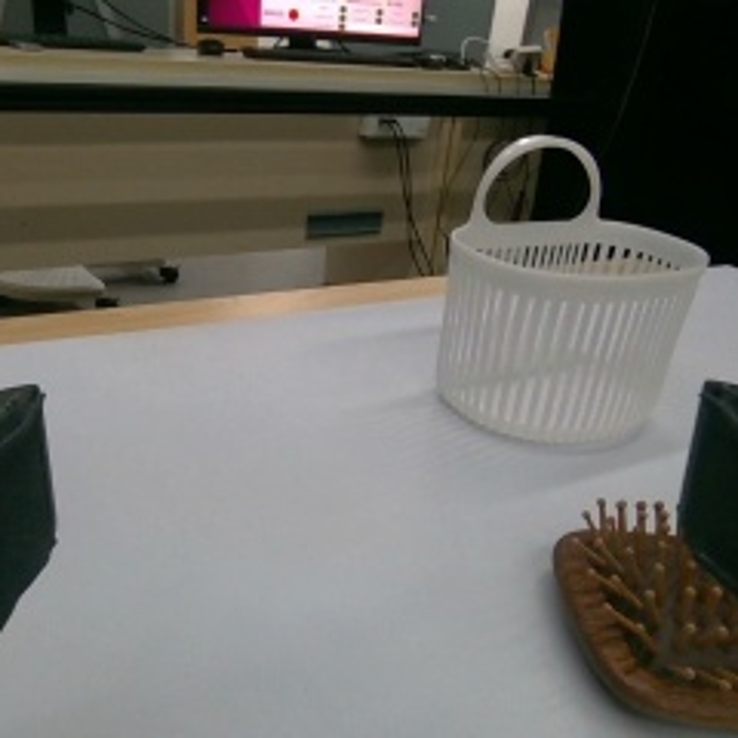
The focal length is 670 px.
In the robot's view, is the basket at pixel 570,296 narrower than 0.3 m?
Yes.
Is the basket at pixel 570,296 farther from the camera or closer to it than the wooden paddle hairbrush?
Farther.
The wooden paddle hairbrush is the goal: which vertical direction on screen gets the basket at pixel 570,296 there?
Down.
